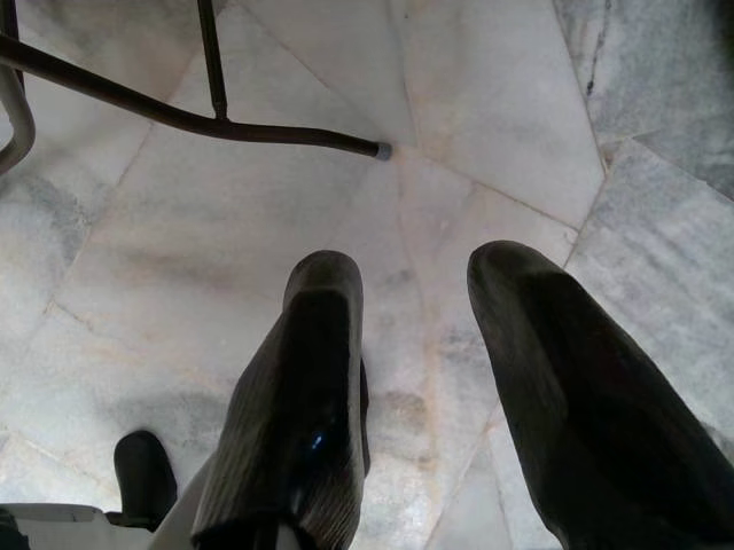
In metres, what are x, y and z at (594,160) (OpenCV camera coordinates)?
(0.318, -0.153, 0.654)

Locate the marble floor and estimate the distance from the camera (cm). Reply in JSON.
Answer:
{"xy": [481, 127], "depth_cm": 66.2}

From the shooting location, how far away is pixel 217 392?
0.632 meters

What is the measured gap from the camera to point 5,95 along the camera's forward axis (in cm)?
48.0

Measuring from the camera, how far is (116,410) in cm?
63.6

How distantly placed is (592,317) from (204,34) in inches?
25.59

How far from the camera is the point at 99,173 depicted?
2.206ft

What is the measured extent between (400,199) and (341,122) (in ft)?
0.471

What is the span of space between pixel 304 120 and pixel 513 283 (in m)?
0.640

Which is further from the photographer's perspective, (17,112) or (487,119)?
(487,119)

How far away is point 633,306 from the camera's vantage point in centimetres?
64.0

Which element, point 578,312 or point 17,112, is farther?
point 17,112

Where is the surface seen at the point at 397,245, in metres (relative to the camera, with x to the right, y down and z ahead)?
(0.040, -0.033, 0.647)

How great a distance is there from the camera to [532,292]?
0.241 feet

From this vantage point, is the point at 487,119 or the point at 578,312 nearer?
the point at 578,312

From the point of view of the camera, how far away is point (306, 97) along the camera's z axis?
2.211 ft

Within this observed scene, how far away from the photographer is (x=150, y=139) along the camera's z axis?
0.674 metres

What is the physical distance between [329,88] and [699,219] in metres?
0.551
